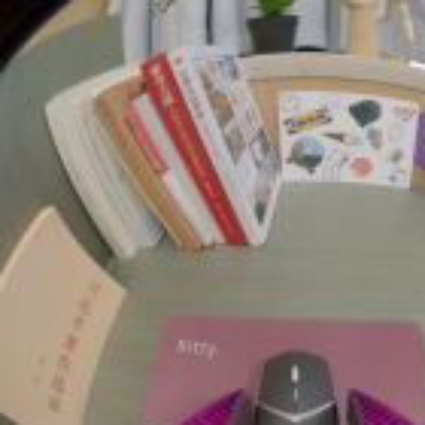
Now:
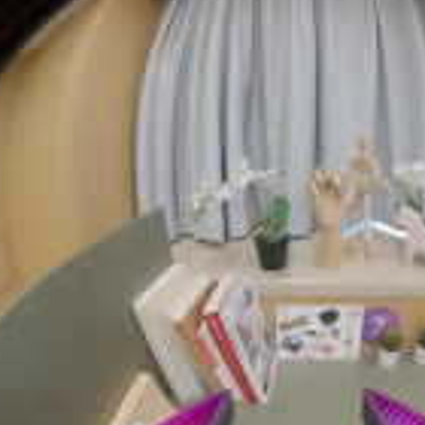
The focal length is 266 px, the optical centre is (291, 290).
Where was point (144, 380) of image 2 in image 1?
[42, 218]
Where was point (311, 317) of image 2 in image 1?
[336, 110]
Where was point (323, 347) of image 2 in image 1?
[355, 163]
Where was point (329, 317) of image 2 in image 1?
[366, 113]
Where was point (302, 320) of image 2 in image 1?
[321, 115]
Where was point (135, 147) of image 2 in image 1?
out of view
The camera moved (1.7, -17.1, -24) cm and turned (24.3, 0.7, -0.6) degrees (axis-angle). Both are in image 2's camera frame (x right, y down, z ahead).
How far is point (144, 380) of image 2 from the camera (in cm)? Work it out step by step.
In image 1: (42, 218)
Lens distortion: too large to triangulate
Depth by eye ~ 41.9 cm
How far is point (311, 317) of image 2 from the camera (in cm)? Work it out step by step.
In image 1: (336, 110)
Lens distortion: too large to triangulate
Depth by eye ~ 63.8 cm
